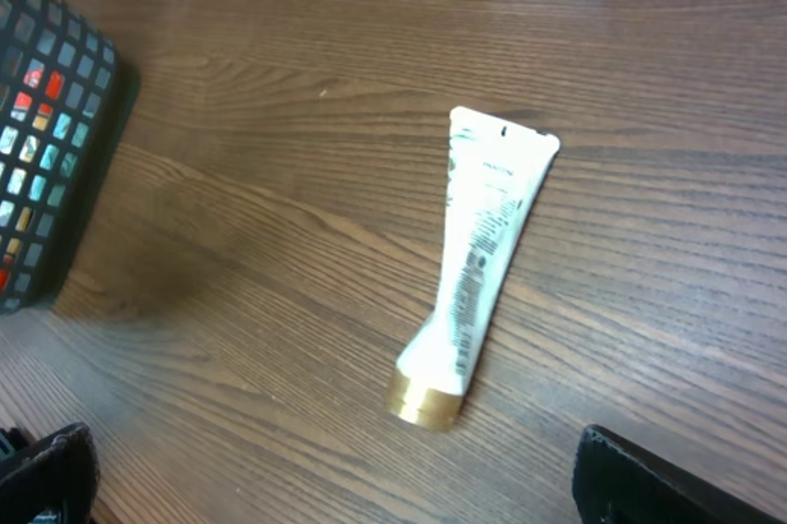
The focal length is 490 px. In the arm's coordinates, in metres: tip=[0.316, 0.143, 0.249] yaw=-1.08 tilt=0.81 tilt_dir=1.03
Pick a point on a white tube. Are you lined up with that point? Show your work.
White tube: at (500, 154)
Going straight down, the gripper lands at: (524, 410)
Offset right in the image ≈ 0.005 m, after correcting for the viewing angle (in raw pixels, the point is left of the landing spot)
Offset up in the image ≈ 0.160 m
Image right, in the arm's axes = (cos(yaw), sin(yaw)) = (cos(-1.08), sin(-1.08)) = (0.471, -0.882)
Image up, in the arm's axes = (-sin(yaw), cos(yaw)) = (0.882, 0.471)
Move = offset right × image right + offset up × image up = 0.005 × (0.471, -0.882) + 0.160 × (0.882, 0.471) = (0.143, 0.071) m
Goal = tip + move = (0.316, 0.143) + (0.143, 0.071) = (0.459, 0.214) m
Length of the move = √(0.143² + 0.071²) = 0.160 m
Lined up (within 0.02 m)? 0.160 ≥ 0.02, so no
